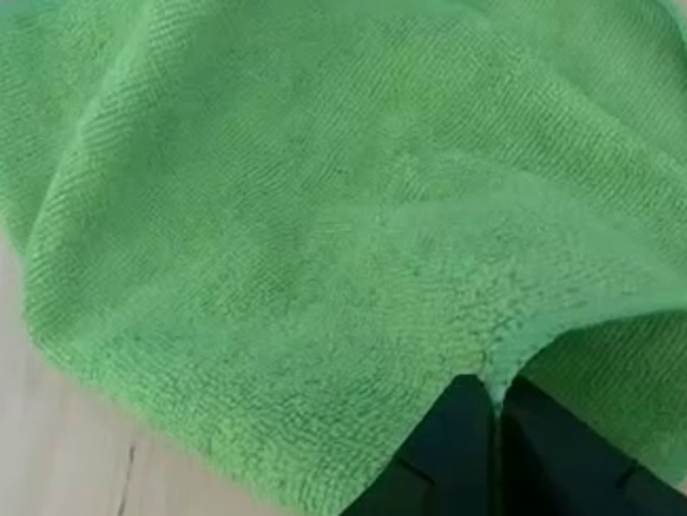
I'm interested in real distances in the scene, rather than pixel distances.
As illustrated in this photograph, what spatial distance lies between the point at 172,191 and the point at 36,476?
100 millimetres

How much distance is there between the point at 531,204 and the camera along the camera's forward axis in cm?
18.6

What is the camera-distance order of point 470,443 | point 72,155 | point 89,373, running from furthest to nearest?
point 72,155 → point 89,373 → point 470,443

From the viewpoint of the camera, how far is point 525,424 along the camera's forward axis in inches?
3.27

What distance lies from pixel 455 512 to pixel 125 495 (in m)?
0.18

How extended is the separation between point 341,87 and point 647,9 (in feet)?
0.33

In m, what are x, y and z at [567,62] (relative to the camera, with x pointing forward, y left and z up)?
(0.213, -0.071, 0.062)

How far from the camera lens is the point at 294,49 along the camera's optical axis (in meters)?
0.23

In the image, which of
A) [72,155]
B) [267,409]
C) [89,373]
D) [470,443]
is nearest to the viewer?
[470,443]

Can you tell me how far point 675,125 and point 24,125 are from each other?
0.21m

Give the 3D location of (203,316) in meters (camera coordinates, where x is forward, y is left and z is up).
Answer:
(0.201, 0.039, -0.017)

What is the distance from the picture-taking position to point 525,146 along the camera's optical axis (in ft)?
0.66

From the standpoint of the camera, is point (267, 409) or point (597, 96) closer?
point (267, 409)

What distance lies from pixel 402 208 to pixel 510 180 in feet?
0.11

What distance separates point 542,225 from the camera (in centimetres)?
17.7

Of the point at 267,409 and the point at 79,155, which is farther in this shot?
the point at 79,155

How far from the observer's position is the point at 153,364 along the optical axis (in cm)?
18.8

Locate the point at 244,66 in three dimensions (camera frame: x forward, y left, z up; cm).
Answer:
(23.0, 3.1, 6.1)

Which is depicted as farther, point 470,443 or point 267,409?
point 267,409

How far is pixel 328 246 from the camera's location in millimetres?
204

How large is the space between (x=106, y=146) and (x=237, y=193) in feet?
0.14

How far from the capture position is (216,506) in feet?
0.67

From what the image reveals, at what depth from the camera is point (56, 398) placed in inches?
9.11
